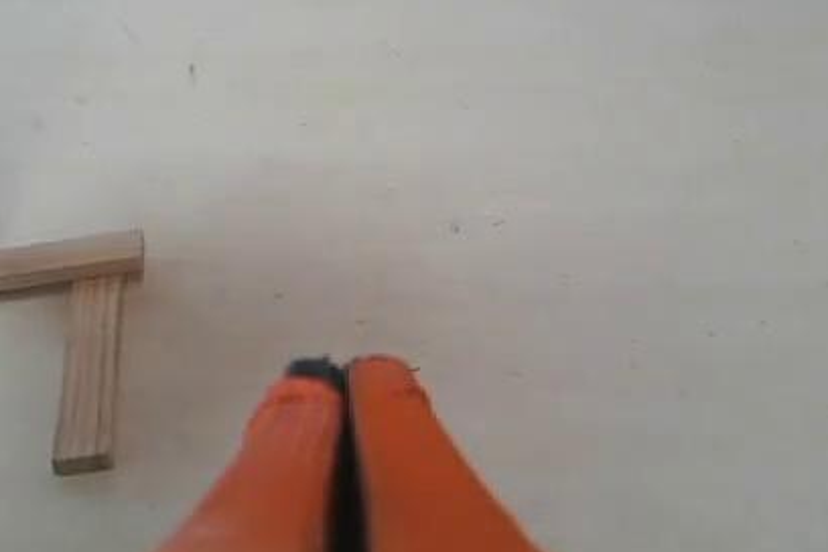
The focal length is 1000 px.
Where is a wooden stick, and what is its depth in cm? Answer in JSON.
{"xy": [92, 370], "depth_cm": 34.7}
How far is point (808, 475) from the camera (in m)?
0.316
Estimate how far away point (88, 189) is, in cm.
44.7
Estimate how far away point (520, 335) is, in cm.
36.7
